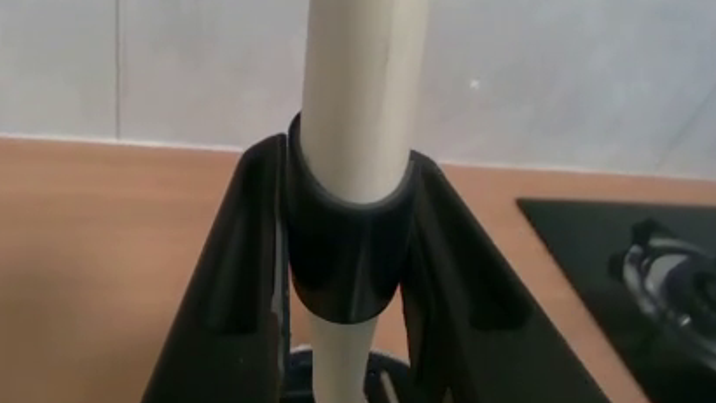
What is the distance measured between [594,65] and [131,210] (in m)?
0.593

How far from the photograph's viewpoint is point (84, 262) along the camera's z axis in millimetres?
485

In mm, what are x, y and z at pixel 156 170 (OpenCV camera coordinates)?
(-221, -35, 602)

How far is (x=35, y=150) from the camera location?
0.569 m

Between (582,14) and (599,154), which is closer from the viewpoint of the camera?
(582,14)

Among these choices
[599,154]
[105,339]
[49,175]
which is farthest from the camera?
[599,154]

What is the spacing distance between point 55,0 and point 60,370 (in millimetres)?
361

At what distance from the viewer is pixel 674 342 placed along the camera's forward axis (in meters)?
0.635

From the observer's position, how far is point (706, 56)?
783mm

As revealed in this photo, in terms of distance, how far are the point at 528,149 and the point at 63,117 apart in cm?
61.5

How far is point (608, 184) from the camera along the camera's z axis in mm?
865

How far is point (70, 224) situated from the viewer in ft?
1.677

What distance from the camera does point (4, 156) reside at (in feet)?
1.801

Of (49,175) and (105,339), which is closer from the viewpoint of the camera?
(105,339)

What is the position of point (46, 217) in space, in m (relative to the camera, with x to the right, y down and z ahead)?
(-0.296, 0.015, 0.509)

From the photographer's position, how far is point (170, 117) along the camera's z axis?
65.4cm

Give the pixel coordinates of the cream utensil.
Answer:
(372, 25)

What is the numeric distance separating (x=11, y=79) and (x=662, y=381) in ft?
2.437
